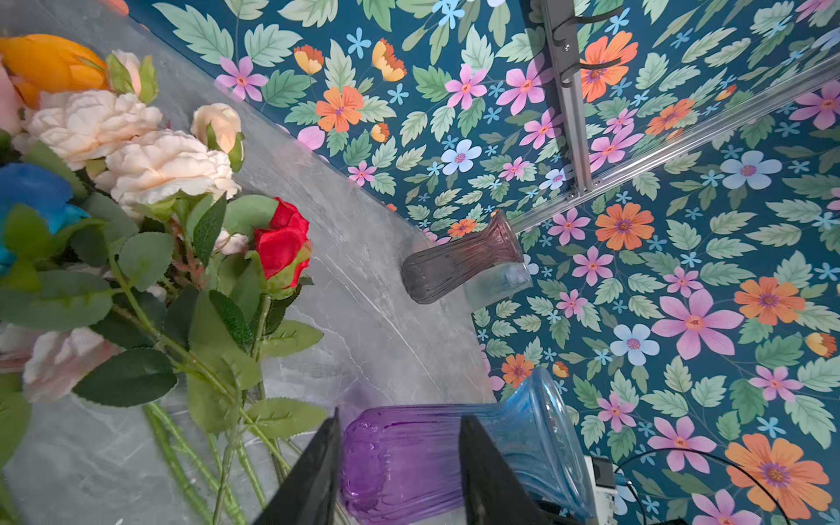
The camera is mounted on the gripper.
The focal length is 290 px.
If the vase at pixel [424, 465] were moved to the other side of the red rose at pixel [284, 245], which way would it travel in the picture, right or left?
Answer: Left.
If the photo were cut vertically halfway between the red rose at pixel [284, 245] and the vase, would the vase be on the right or left piece?
Answer: Right.
